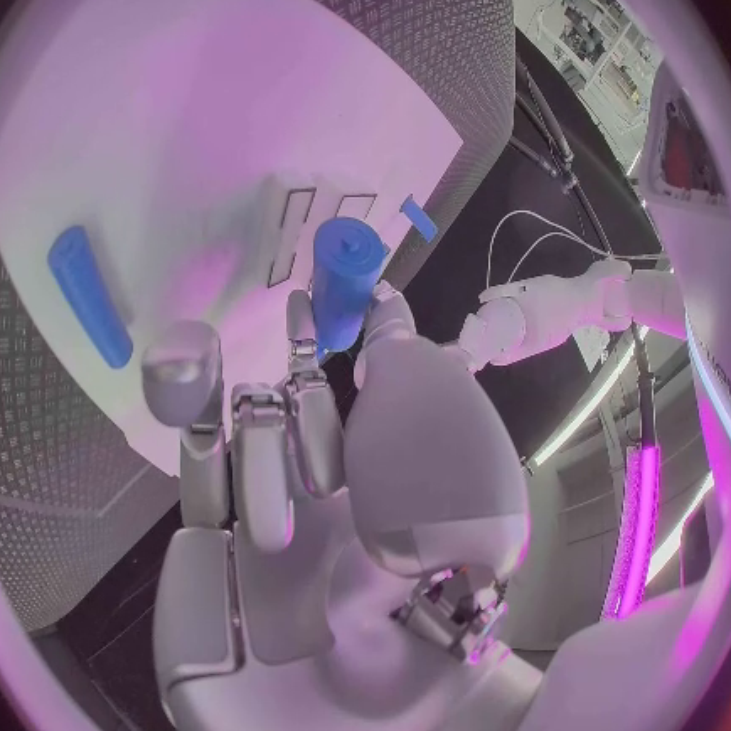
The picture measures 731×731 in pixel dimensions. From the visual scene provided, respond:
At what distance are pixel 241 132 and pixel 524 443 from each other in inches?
51.81

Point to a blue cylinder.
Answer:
[344, 283]

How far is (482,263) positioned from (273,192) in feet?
2.518

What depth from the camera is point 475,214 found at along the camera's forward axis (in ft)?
2.040

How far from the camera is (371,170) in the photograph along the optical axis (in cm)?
14.2

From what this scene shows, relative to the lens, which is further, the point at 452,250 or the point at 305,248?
the point at 452,250

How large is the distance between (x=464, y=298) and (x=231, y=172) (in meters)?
0.819

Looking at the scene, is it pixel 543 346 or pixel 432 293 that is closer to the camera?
pixel 543 346

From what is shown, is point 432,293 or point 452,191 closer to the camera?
point 452,191

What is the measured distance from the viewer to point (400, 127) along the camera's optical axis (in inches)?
5.01

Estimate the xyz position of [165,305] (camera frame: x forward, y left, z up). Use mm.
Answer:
(82, 95, 23)

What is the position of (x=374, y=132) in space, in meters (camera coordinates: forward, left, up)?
(0.114, -0.008, 0.117)

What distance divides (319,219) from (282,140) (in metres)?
0.045

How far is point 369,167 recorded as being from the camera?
138mm

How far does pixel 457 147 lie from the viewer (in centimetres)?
23.0

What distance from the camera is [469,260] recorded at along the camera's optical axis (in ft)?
2.299

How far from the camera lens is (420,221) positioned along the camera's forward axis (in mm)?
211

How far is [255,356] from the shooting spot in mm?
197
